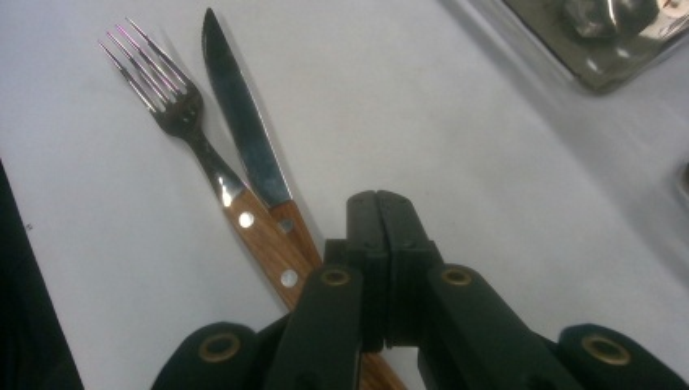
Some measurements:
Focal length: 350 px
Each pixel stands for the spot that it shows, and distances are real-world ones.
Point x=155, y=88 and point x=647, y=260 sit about 22.2 centimetres from each other.
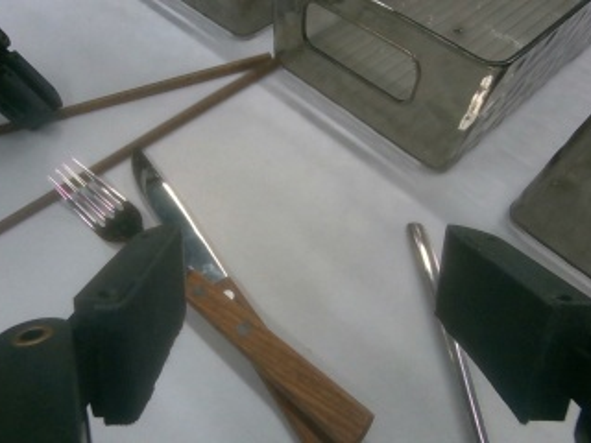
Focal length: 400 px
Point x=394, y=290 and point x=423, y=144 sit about 8.8 centimetres from each other.
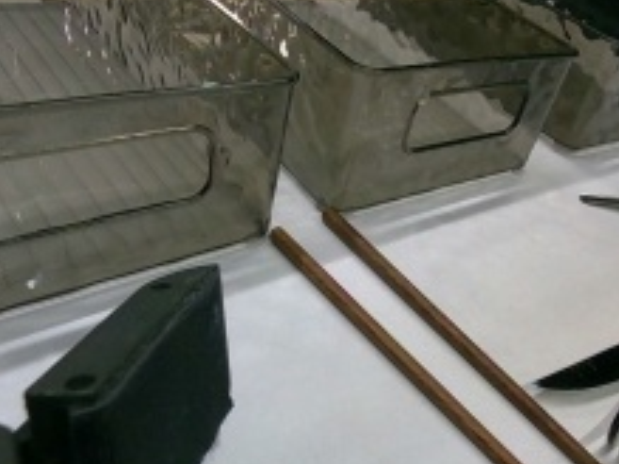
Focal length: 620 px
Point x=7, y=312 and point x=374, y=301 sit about 13.2 centimetres from each other.
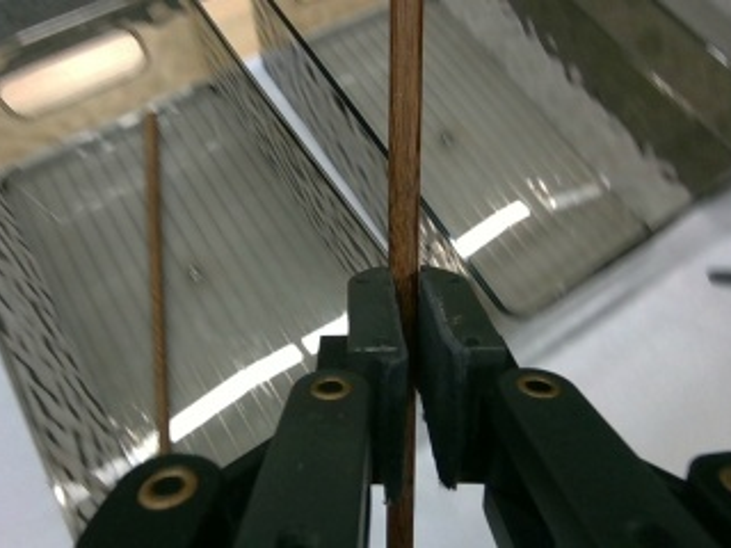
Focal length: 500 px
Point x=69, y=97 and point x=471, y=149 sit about 25.4 centimetres from each other.
